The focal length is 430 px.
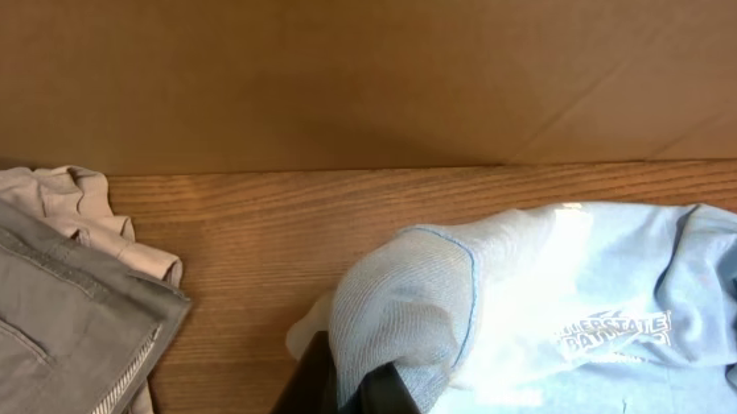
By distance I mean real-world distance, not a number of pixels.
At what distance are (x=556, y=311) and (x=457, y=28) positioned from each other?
0.249 metres

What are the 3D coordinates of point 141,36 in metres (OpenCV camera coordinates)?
(-0.108, -0.082, 0.198)

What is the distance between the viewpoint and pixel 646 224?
37.2 centimetres

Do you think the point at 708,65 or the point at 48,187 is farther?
the point at 48,187

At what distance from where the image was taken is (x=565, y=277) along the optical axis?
0.358 meters

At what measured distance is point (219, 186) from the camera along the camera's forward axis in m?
0.386

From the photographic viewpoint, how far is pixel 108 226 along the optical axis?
34.8 centimetres

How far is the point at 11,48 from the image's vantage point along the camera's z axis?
0.648 ft

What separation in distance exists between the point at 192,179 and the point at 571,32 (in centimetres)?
31.8

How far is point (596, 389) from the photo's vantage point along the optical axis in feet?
1.158

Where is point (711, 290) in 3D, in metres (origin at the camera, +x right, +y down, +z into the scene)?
(0.278, 0.068, 0.359)

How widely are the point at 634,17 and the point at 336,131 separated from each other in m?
0.191

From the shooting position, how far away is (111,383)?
25.4 cm

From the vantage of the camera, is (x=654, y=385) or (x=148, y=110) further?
(x=654, y=385)

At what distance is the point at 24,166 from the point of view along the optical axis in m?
0.338

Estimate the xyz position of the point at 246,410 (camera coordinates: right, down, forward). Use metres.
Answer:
(-0.095, 0.158, 0.328)

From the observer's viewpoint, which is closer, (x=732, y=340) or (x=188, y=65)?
(x=188, y=65)

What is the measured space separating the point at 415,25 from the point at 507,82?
88mm

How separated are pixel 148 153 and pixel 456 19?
0.253m

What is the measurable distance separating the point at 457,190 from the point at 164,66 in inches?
10.78

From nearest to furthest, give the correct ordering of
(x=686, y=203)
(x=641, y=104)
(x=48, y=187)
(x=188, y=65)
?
(x=188, y=65)
(x=641, y=104)
(x=48, y=187)
(x=686, y=203)

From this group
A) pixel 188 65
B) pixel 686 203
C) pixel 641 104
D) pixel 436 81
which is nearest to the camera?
pixel 188 65

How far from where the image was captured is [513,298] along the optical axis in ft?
1.144
